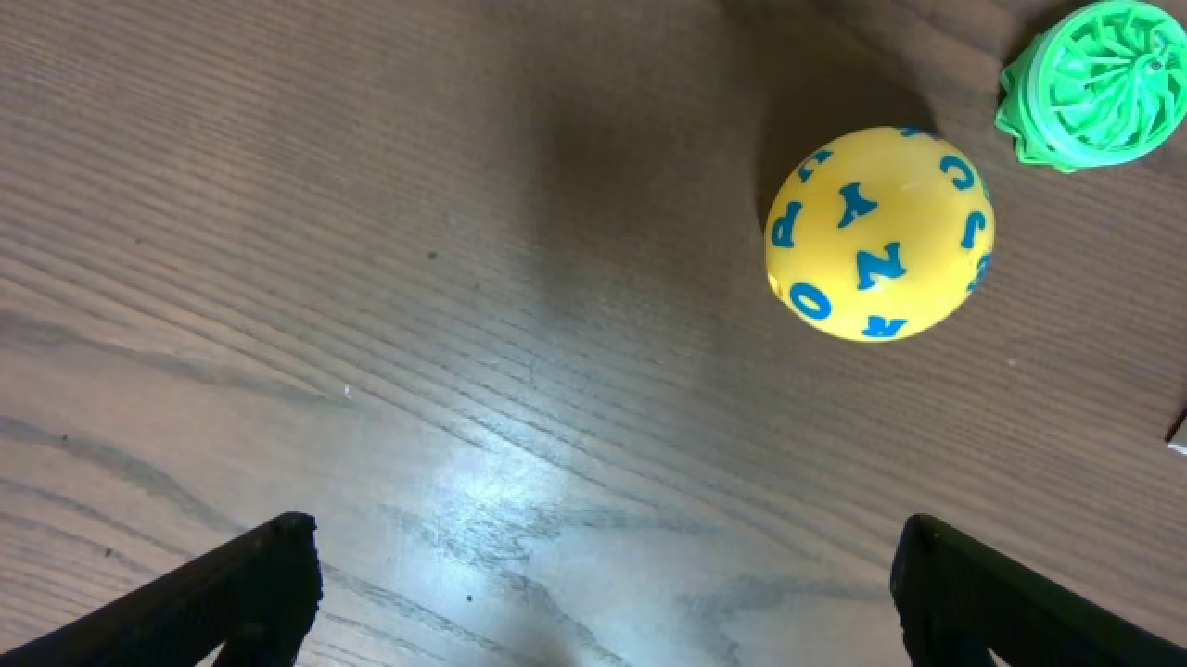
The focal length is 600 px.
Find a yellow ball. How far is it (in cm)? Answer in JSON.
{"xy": [880, 221], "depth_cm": 16.2}
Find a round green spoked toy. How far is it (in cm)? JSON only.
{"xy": [1095, 82], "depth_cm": 19.2}
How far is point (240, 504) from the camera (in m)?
0.238
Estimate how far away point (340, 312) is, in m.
0.230
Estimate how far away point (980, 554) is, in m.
0.078
